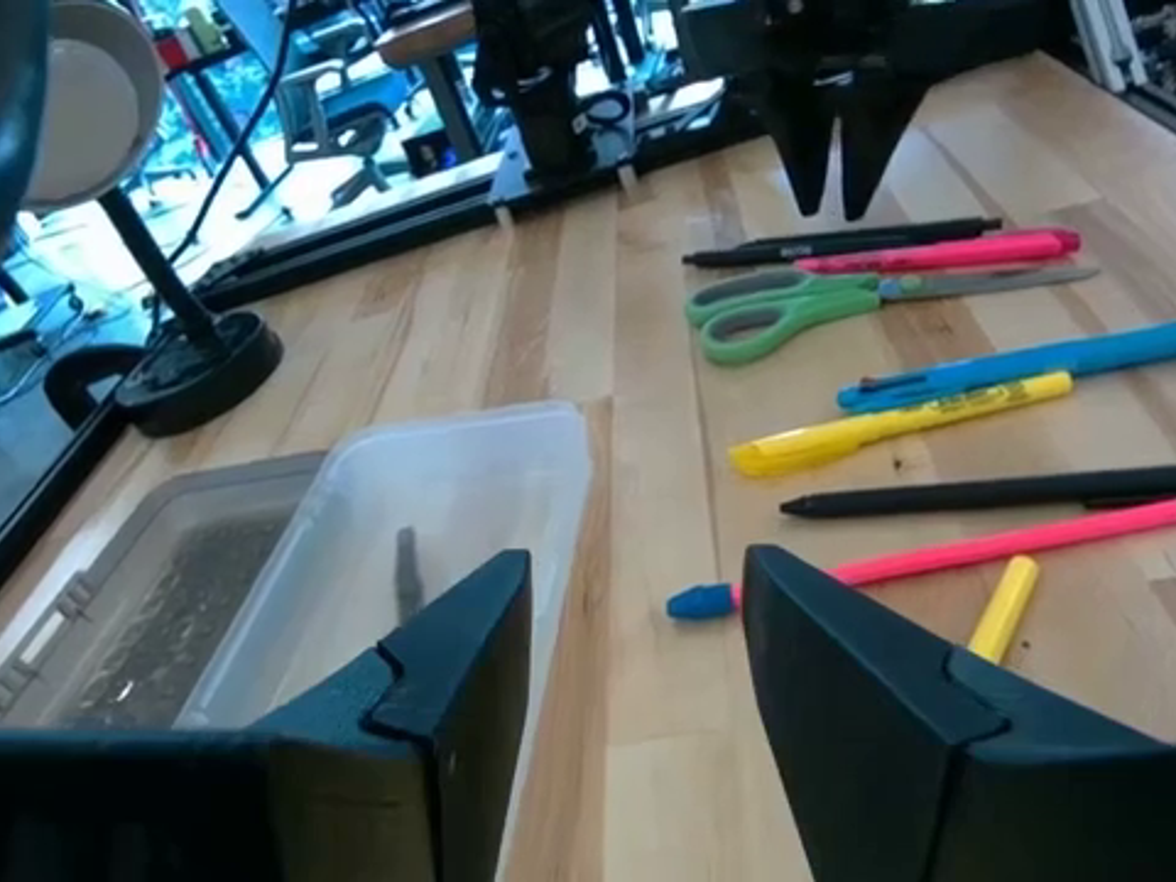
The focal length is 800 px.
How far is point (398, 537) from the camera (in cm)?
38.0
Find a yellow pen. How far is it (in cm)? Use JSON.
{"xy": [799, 449], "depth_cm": 33.2}
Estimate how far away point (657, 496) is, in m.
0.352
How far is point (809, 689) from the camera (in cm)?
8.3
